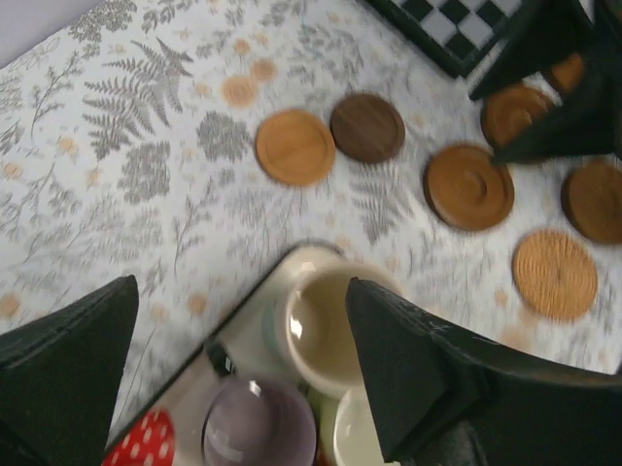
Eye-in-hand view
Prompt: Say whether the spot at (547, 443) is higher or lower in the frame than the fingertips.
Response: lower

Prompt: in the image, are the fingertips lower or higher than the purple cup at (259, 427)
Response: higher

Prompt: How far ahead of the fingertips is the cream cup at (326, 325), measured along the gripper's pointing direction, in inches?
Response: 3.3

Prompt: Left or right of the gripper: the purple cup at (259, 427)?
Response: right

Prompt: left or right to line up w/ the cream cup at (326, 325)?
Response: right

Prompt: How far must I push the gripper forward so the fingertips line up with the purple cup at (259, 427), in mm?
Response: 14

